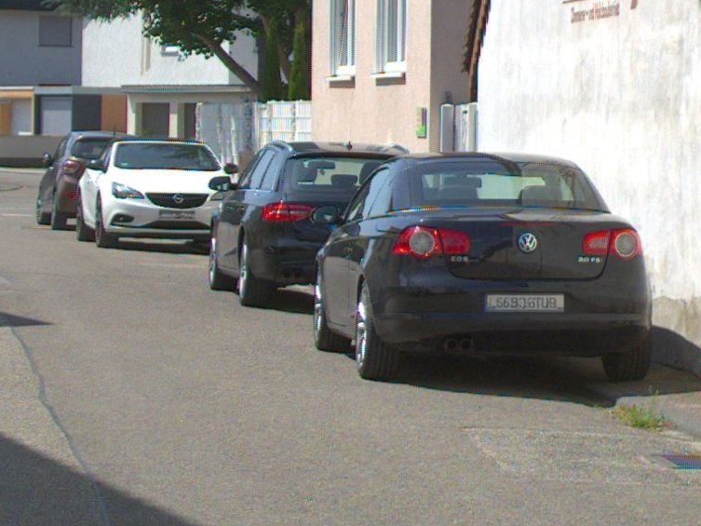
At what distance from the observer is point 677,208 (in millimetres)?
21121

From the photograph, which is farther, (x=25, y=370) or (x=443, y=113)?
(x=443, y=113)

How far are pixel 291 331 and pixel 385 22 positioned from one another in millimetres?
14835

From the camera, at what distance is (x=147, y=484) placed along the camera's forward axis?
13601 millimetres

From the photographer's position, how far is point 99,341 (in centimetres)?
2218

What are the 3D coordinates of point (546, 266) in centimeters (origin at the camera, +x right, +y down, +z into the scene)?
(116, 2, 1890)

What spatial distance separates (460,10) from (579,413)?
16.8 m

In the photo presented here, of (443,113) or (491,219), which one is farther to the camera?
(443,113)

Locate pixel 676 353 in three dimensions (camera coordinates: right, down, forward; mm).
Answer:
(2028, 562, 19810)

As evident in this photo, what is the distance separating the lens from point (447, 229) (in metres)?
19.1

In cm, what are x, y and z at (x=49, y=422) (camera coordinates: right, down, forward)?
(-151, 79, 1620)

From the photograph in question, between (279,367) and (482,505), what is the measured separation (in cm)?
727

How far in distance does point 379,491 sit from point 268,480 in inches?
21.5

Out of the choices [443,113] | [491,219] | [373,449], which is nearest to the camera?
[373,449]

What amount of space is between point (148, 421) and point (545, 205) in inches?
151

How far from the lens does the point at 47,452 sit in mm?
14764

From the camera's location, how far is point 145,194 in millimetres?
40800

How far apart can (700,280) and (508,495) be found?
291 inches

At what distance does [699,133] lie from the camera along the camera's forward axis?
808 inches

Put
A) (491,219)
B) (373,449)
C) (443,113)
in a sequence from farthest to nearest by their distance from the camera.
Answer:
(443,113) → (491,219) → (373,449)

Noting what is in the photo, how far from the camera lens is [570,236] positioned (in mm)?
19025

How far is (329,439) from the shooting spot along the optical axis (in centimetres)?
1556

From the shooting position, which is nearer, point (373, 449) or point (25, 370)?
point (373, 449)
